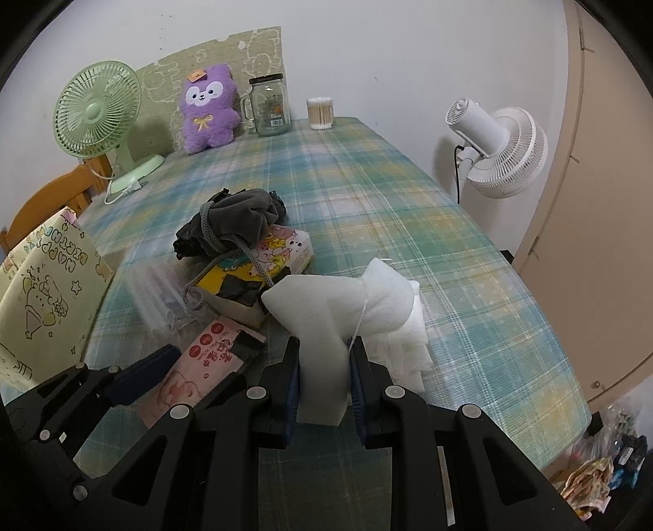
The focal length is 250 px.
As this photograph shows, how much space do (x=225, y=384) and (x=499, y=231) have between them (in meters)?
1.231

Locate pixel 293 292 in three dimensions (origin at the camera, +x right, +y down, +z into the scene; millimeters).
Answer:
(-14, 5, 113)

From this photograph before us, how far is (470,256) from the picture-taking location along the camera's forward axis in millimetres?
185

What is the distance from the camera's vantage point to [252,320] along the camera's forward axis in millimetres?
147

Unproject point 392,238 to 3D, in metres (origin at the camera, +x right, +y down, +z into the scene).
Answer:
(0.058, -0.036, 0.205)

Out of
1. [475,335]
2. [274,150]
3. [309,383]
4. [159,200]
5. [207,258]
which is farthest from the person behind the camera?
[274,150]

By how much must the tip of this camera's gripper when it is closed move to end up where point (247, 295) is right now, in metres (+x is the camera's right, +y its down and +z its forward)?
(-0.047, -0.028, 0.015)

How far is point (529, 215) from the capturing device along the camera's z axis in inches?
34.61

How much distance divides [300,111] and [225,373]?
24.85 inches

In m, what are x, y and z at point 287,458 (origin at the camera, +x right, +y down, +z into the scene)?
(-0.019, 0.088, 0.102)

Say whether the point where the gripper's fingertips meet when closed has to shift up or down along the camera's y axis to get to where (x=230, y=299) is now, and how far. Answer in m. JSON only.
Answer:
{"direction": "up", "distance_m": 0.026}

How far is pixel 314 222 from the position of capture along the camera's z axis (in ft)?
0.750

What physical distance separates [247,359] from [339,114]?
0.645m

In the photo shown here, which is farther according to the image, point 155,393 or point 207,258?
point 207,258

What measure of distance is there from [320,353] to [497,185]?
2.012 feet

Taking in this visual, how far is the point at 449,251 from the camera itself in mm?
190

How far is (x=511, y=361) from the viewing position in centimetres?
12.1

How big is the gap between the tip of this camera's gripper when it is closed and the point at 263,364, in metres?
0.039

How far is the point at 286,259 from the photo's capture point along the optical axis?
0.532 feet

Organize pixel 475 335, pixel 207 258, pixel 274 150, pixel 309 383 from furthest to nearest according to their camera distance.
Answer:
pixel 274 150 > pixel 207 258 > pixel 475 335 > pixel 309 383

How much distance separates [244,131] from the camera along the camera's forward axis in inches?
20.04

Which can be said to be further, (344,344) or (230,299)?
(230,299)

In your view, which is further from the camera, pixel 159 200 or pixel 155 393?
pixel 159 200

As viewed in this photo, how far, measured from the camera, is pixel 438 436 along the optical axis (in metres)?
0.063

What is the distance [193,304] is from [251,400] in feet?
0.333

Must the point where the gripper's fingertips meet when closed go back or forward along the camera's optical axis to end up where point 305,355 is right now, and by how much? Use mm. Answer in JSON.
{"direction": "back", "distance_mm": 26}

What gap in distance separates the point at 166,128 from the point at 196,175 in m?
0.332
